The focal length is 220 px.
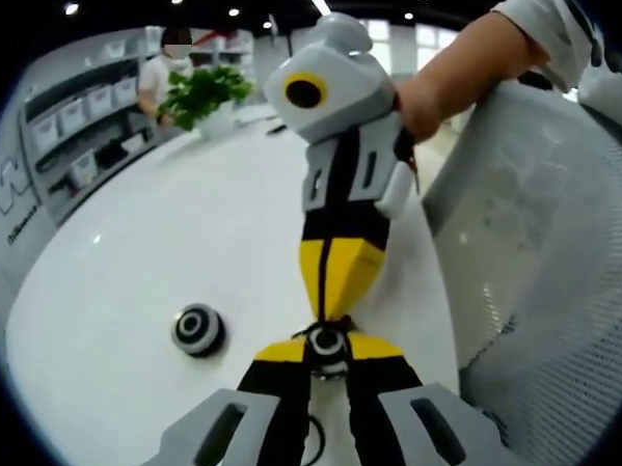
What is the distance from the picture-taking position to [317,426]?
92 mm

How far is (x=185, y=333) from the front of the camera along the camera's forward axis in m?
0.127

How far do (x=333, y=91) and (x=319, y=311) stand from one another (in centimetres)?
12.9

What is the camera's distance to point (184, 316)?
139 mm

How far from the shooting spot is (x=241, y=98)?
0.659 m

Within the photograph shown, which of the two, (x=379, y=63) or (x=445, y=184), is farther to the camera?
(x=445, y=184)

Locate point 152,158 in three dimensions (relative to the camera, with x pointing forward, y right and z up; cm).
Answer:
(76.5, -72.1, 33.7)

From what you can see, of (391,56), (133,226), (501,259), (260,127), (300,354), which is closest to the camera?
(300,354)

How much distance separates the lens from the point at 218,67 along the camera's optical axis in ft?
1.896

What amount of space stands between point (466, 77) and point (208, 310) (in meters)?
0.324

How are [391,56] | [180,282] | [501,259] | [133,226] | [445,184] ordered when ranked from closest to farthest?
[501,259]
[180,282]
[445,184]
[133,226]
[391,56]

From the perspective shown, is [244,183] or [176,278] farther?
[244,183]

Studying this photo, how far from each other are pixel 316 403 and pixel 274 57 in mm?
5038

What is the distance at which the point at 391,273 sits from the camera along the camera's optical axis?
17.6cm

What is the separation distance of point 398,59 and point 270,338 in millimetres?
4710

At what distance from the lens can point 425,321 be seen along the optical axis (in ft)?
0.448

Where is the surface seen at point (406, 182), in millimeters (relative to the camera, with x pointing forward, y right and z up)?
(113, 53, 29)

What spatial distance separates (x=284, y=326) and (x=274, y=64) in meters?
4.944

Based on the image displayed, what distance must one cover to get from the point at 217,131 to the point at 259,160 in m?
0.424

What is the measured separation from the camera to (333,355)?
114 mm

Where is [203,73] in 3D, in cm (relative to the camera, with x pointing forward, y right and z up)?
(54.8, -38.3, 55.2)

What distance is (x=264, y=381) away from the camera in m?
0.065
